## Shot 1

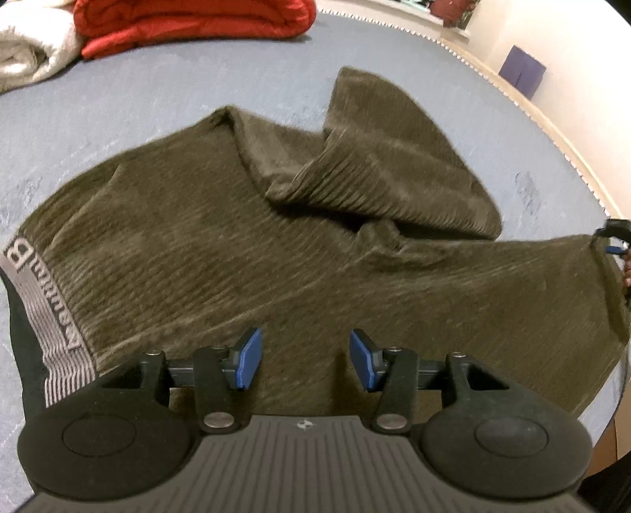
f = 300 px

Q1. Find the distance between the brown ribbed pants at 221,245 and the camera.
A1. 22.1 cm

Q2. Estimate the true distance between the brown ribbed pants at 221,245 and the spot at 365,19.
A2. 129.7 cm

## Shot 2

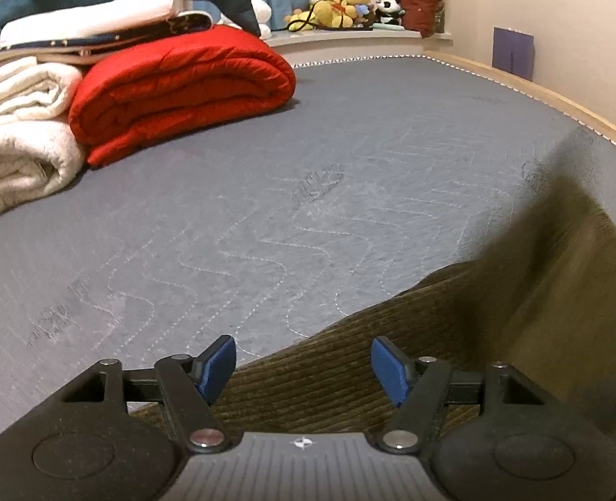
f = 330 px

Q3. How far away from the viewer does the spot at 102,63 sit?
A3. 60.1 cm

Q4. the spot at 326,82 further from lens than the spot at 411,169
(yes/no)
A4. Yes

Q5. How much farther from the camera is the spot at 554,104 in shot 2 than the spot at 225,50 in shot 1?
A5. 29.2 cm

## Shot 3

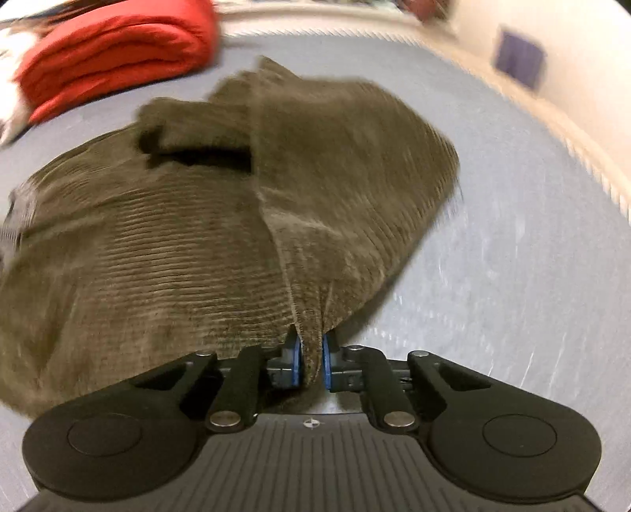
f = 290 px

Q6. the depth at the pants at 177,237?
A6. 22.2 cm

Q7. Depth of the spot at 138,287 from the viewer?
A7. 19.3 cm

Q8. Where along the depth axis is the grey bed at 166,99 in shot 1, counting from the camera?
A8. 34.8 cm

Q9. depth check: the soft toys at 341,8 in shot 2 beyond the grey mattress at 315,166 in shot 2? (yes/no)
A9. Yes

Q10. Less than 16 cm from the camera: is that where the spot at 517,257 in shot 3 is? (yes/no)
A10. No

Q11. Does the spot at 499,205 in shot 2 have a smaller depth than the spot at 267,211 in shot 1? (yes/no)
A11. No

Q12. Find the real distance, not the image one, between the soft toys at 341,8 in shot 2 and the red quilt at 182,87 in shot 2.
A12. 104.5 cm

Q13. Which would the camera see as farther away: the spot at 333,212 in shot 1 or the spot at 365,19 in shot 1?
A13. The spot at 365,19 in shot 1

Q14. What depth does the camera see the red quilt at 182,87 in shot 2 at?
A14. 65.1 cm

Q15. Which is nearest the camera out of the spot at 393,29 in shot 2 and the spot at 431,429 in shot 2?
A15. The spot at 431,429 in shot 2

